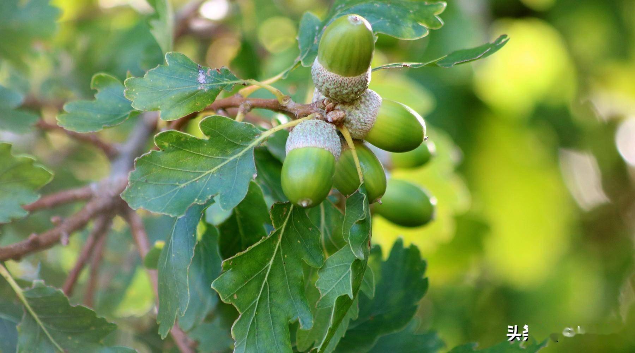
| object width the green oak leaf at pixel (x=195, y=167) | 27 mm |
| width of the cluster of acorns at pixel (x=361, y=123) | 43 mm |
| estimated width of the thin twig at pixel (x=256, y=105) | 3 mm |
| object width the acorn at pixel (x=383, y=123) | 15 mm |
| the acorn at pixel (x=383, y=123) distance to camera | 270 mm |
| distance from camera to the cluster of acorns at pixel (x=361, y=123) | 271 mm |
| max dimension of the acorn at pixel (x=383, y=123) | 30 mm |
